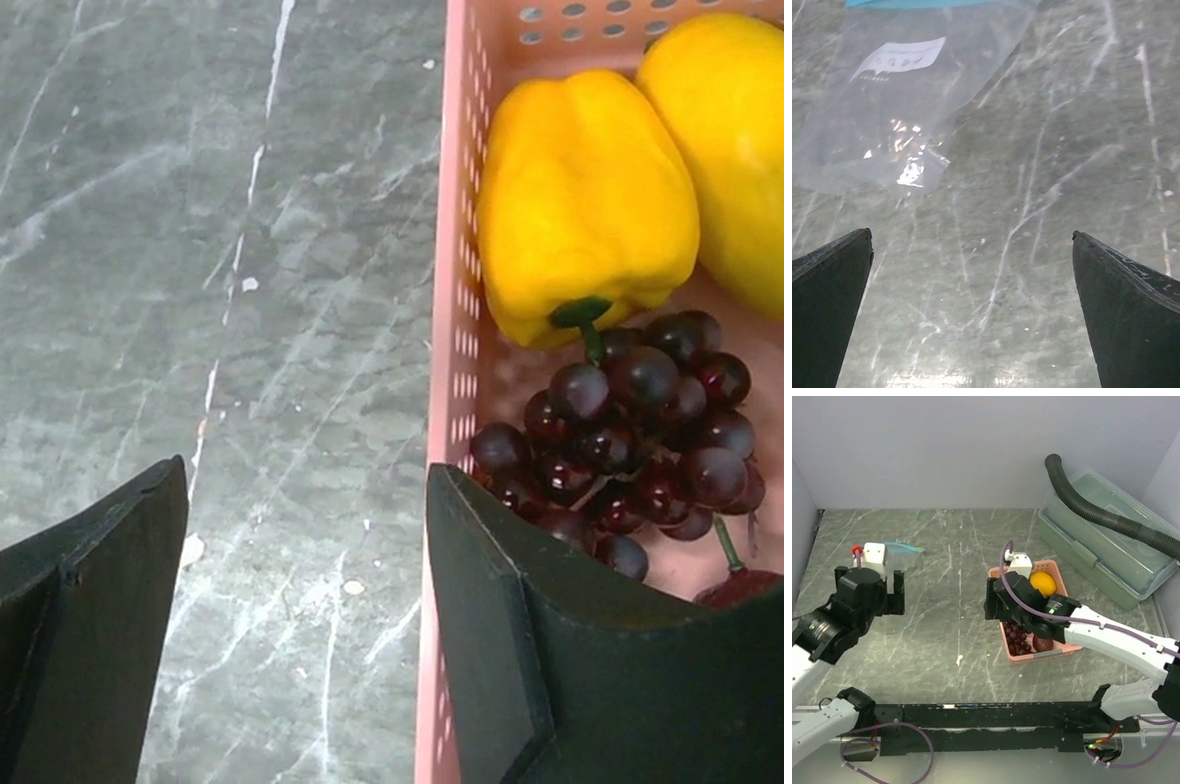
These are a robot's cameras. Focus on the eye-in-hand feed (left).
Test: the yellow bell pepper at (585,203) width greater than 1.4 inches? yep
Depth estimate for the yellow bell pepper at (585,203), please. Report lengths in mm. 219 millimeters
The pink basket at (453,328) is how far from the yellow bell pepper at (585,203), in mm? 57 millimeters
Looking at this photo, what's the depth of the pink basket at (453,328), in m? 0.220 meters
